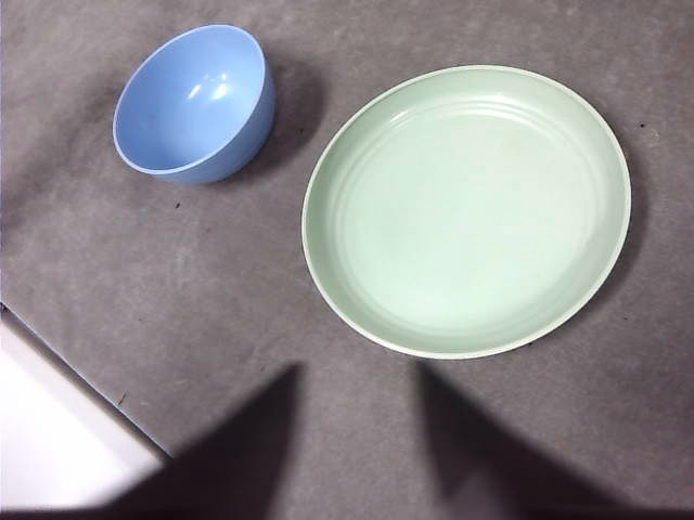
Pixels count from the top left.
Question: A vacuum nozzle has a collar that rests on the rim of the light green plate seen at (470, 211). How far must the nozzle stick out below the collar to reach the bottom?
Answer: approximately 0.021 meters

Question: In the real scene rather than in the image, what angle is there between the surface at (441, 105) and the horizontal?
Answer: approximately 32°

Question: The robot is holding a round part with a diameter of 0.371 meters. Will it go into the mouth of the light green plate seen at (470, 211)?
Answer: no

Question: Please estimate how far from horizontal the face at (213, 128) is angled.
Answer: approximately 8°

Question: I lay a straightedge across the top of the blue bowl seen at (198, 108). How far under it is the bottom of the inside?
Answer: approximately 0.050 meters

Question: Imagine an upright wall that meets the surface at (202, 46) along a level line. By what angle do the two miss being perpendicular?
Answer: approximately 68°

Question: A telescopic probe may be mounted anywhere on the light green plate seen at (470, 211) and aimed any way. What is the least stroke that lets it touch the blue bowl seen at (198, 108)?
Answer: approximately 0.050 meters

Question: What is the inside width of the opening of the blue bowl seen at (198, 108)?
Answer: approximately 0.128 meters

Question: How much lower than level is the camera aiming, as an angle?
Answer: approximately 61°

